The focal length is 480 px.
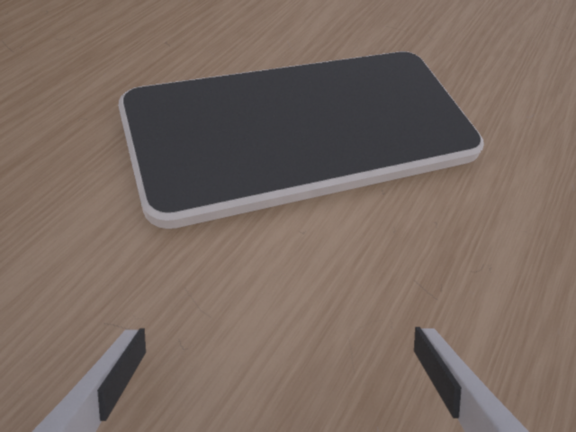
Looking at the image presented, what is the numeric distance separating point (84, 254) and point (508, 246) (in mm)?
151

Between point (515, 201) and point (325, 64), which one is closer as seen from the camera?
point (515, 201)

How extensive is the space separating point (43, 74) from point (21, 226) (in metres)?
0.078

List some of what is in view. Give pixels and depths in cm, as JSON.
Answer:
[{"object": "phone", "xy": [288, 135], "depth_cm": 18.6}]

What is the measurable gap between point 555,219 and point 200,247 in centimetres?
13.9

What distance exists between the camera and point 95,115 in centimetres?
19.1

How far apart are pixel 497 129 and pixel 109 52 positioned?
0.585ft

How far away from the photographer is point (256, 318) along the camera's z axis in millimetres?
150

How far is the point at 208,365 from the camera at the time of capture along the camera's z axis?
0.458 feet

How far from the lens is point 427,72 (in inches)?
8.65

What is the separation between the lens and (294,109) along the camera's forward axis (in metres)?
0.195

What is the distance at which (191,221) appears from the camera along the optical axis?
0.537 ft

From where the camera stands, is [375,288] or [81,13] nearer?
[375,288]

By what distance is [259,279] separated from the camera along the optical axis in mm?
158

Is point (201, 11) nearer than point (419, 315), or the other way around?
point (419, 315)

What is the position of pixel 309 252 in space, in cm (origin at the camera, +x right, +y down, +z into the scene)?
(0.7, 1.3, 16.6)

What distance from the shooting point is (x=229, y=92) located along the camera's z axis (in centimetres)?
19.6

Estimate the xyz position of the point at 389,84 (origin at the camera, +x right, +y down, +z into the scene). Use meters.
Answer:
(0.045, -0.059, 0.212)
